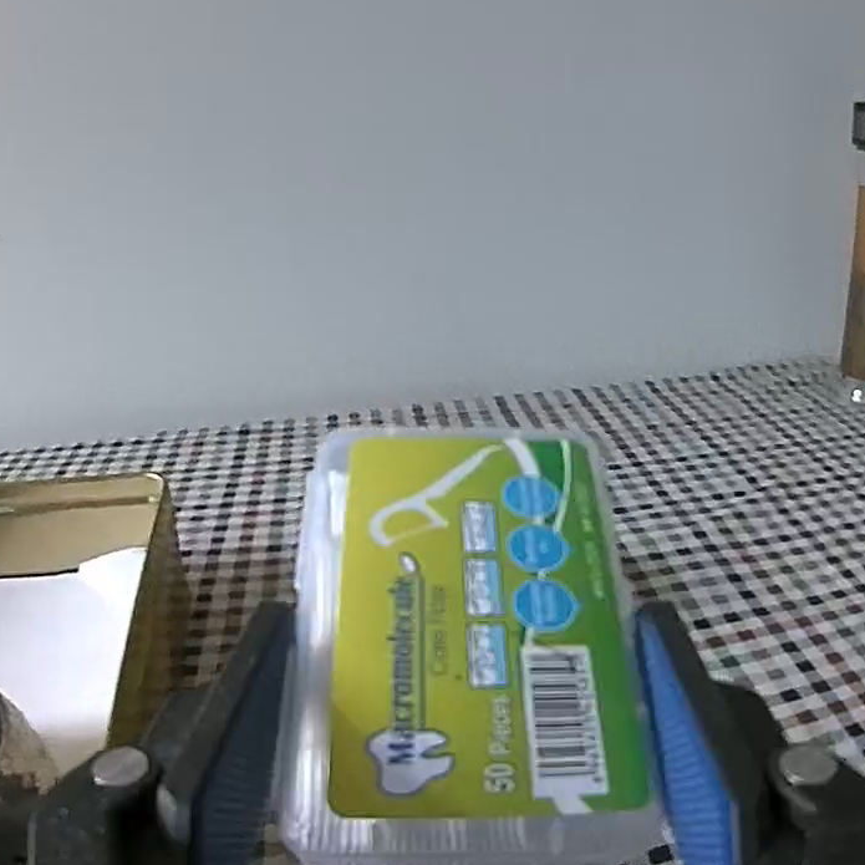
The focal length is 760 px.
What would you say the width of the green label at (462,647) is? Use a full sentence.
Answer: The span of the green label at (462,647) from edge to edge is 4.2 centimetres.
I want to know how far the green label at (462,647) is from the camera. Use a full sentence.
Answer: Along the camera's viewing axis, the green label at (462,647) is 10.5 centimetres out.
